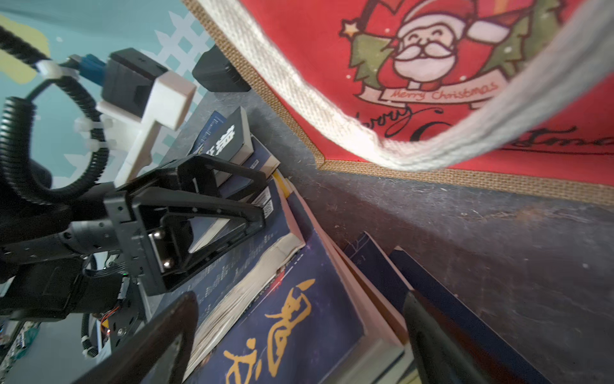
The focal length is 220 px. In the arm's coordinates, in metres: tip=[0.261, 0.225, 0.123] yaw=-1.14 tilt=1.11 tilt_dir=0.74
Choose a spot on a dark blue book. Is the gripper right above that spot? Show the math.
Dark blue book: pixel (216, 120)
Where the gripper would land: (321, 311)
Offset right in the picture: about -0.261 m
Offset up in the picture: about 0.335 m
Picture right, in the arm's axes = (cos(yaw), sin(yaw)) = (cos(-1.14), sin(-1.14)) = (0.418, -0.909)
Picture up, in the arm's axes = (-sin(yaw), cos(yaw)) = (0.909, 0.418)
Move = offset right * picture right + offset up * picture up = -0.261 * (0.418, -0.909) + 0.335 * (0.909, 0.418) = (0.195, 0.377) m
Goal = tip + move = (0.261, 0.225) + (0.195, 0.377) = (0.456, 0.602) m
Length of the move = sqrt(0.195^2 + 0.377^2) = 0.424 m
Lined up (within 0.02 m)? 0.424 >= 0.02, so no
